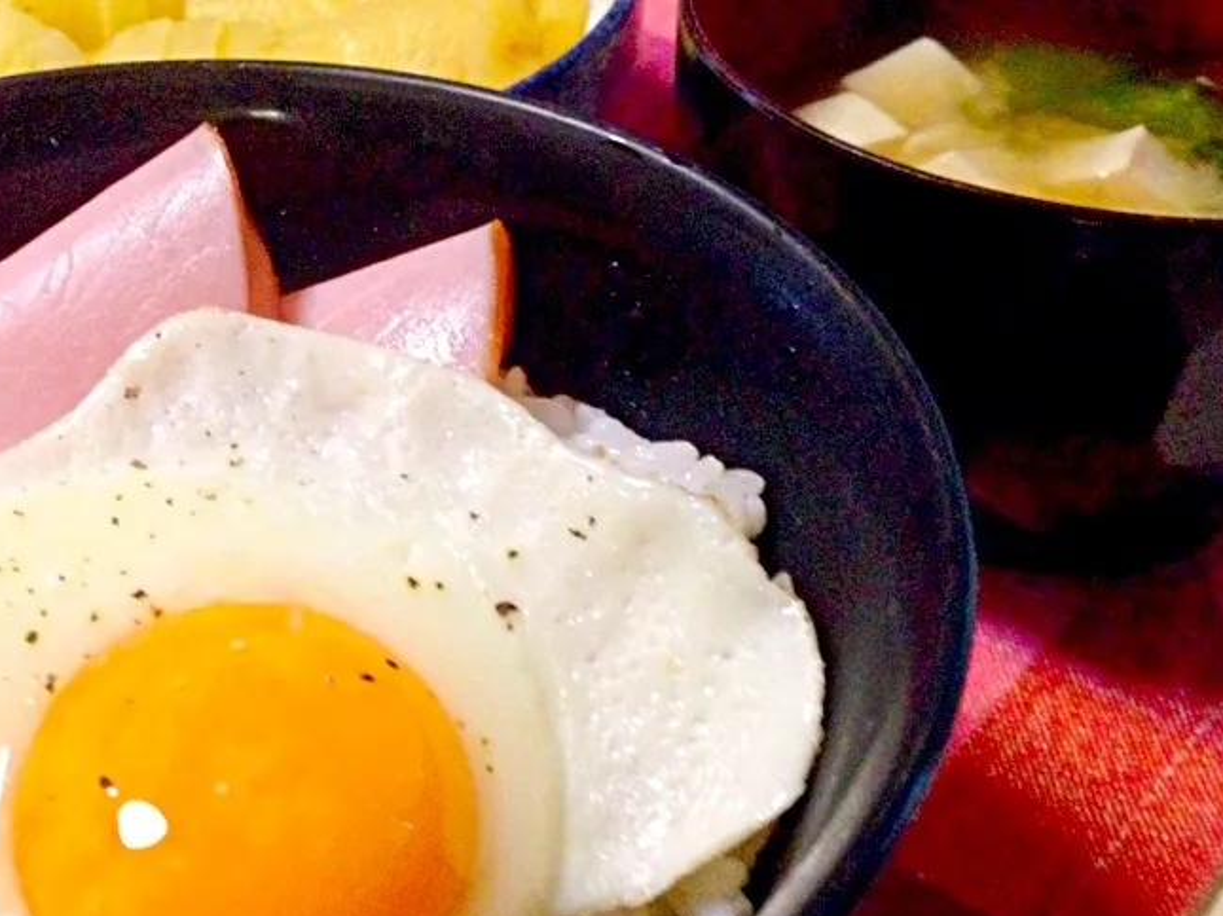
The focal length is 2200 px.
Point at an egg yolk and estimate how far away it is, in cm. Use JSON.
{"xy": [243, 812], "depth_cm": 18.4}
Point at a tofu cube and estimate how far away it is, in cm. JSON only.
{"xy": [1136, 175], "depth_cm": 25.2}
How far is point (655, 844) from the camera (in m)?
0.189
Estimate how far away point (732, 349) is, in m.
0.210
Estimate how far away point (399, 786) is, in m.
0.185
